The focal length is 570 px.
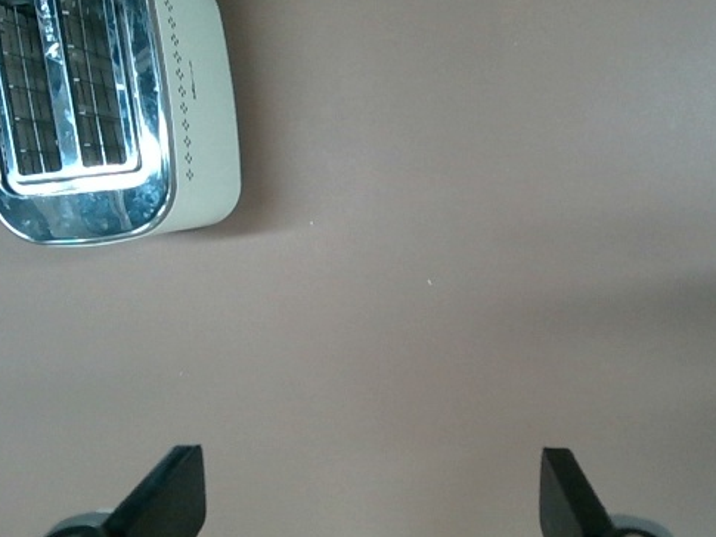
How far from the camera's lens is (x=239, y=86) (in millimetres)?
604

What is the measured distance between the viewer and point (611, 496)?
611mm

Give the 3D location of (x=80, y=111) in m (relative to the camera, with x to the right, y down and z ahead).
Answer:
(-0.216, -0.123, 0.464)

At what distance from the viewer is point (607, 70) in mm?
550

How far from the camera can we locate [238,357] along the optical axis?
647 mm

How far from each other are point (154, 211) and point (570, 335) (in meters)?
0.423

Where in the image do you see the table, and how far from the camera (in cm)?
[372,474], 64.5 cm

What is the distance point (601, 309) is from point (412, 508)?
307 millimetres

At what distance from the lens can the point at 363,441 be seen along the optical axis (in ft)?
2.104

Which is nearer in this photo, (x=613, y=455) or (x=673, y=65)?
(x=673, y=65)

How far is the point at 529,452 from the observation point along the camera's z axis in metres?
0.616

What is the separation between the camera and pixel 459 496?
25.00 inches

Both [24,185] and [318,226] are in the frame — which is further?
[318,226]

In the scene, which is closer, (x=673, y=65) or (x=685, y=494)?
(x=673, y=65)

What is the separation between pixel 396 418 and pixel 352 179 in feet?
0.870

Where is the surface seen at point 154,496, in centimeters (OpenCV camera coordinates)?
(-4.4, 5.0, 12.9)

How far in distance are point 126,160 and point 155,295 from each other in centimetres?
23.5

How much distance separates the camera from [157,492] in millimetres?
130
